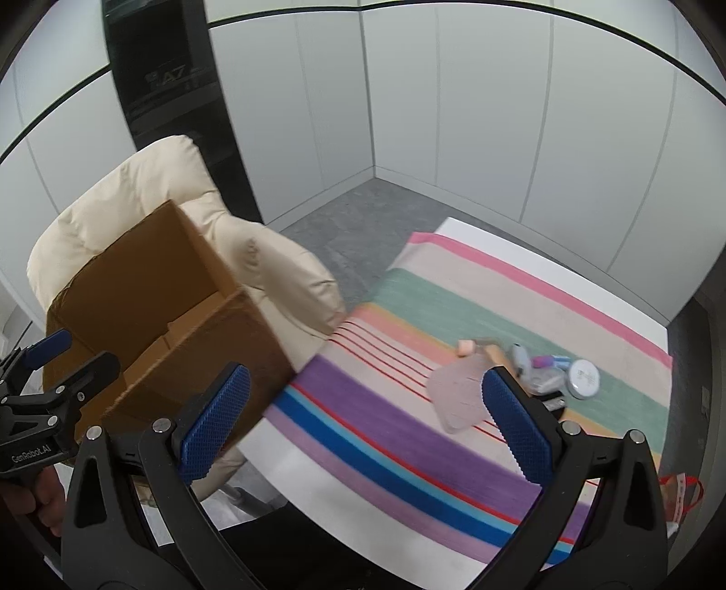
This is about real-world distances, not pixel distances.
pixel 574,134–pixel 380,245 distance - 927 mm
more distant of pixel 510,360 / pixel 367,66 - pixel 367,66
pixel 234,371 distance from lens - 96 mm
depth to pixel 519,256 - 448 mm
